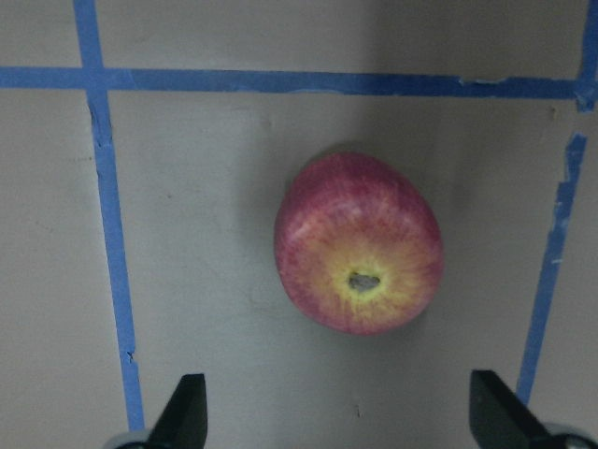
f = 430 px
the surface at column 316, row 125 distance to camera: 21.4 cm
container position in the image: Not found
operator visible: No
